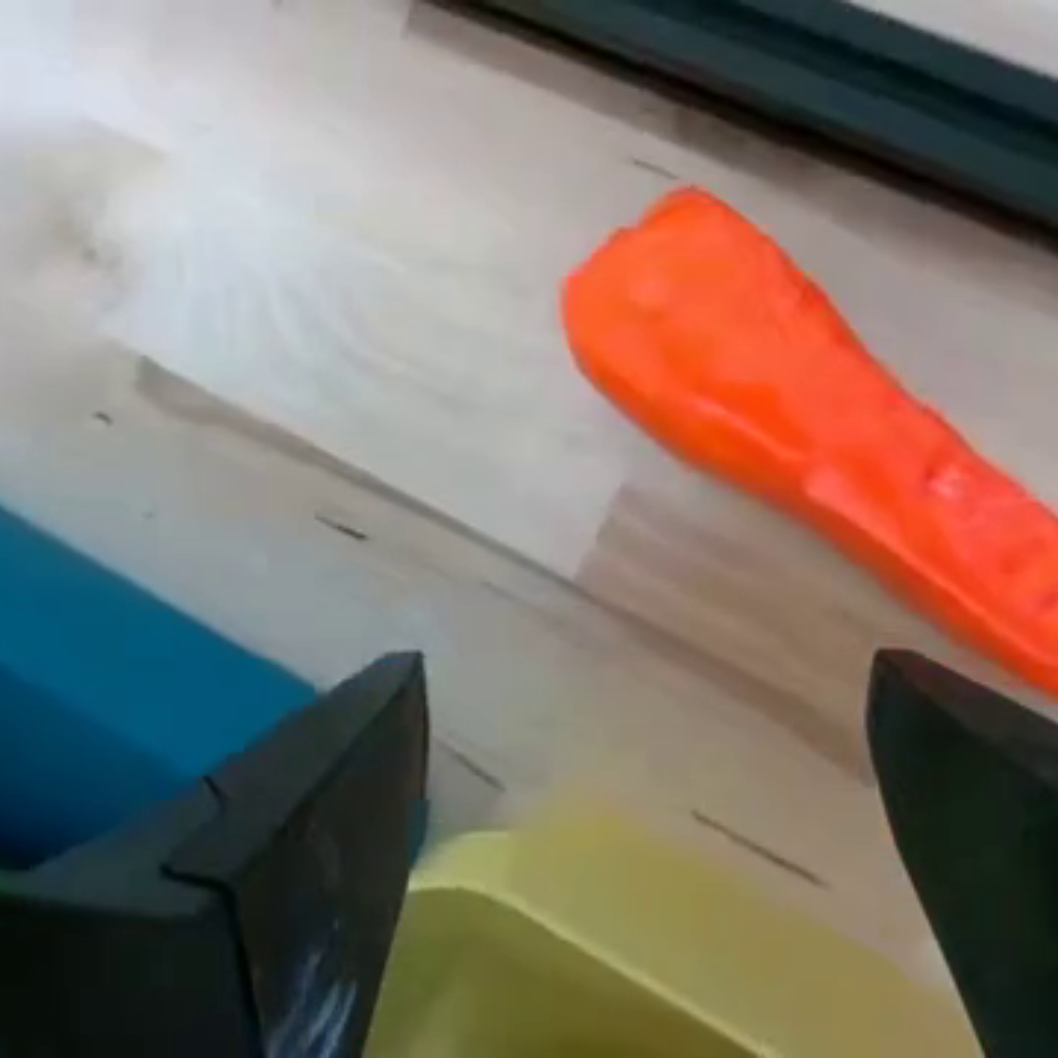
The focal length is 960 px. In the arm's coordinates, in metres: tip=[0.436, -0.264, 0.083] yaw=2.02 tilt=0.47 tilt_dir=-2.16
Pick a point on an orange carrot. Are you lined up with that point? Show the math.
Orange carrot: pixel (874, 468)
Where the gripper would land: (712, 642)
Offset right in the picture ~ 0.030 m
Offset up in the picture ~ 0.031 m
Picture right, in the arm's axes = (cos(yaw), sin(yaw)) = (cos(2.02), sin(2.02)) = (-0.434, 0.901)
Picture up, in the arm's axes = (-sin(yaw), cos(yaw)) = (-0.901, -0.434)
Move = offset right * picture right + offset up * picture up = 0.030 * (-0.434, 0.901) + 0.031 * (-0.901, -0.434) = (-0.041, 0.014) m
New position = tip + move = (0.436, -0.264) + (-0.041, 0.014) = (0.395, -0.250) m
Distance to move = sqrt((-0.041)**2 + 0.014**2) = 0.043 m
Lined up (within 0.02 m)? 0.043 >= 0.02, so no
